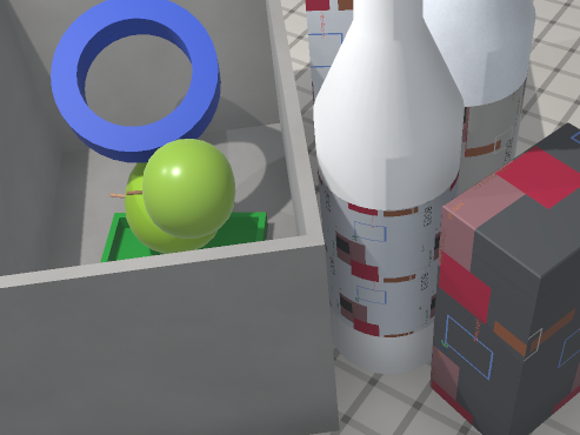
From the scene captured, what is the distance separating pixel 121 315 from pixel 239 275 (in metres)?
0.063

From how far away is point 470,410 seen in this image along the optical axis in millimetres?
509

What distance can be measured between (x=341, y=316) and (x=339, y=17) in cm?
18.1

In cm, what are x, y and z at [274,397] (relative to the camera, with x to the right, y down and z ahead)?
(-0.9, 10.3, 48.9)

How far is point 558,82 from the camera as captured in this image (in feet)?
2.407

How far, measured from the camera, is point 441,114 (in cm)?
41.4

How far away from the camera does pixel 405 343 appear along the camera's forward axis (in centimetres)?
52.5

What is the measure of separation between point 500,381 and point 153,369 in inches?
7.32

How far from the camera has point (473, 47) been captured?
1.520 feet

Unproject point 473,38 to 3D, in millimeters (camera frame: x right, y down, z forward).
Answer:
(97, -95, 461)

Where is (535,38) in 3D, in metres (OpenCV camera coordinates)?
(0.220, -0.160, 0.779)

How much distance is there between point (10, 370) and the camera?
0.445m

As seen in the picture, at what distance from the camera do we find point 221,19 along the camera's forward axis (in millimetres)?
647

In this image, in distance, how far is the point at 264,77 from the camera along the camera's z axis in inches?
27.10

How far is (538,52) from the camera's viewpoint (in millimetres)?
765
